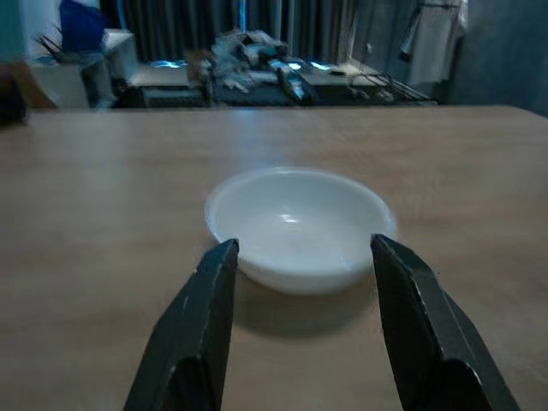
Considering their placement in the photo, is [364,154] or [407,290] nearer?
[407,290]

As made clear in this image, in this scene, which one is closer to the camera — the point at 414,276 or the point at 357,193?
the point at 414,276

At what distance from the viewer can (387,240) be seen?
0.340 ft

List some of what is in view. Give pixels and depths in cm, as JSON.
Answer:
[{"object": "white bowl", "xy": [298, 226], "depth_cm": 31.5}]

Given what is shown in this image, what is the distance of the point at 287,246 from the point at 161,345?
0.743ft

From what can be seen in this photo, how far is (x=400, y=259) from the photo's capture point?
9.0 centimetres

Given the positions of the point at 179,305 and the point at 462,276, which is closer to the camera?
the point at 179,305

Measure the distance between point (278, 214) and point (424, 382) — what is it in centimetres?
25.2

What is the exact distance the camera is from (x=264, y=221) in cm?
31.3

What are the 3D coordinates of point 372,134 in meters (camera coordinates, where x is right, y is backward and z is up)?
(0.156, -0.571, 0.113)

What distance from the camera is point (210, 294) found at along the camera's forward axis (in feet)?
0.26

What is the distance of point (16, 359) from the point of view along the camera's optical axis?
21.6cm

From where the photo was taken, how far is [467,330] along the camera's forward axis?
70 millimetres

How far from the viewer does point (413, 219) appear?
1.179 ft

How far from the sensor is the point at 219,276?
0.284ft

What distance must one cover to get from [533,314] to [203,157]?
0.38m

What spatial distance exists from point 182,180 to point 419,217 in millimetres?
266

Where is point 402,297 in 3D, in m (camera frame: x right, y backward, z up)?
(0.029, -0.082, -0.022)
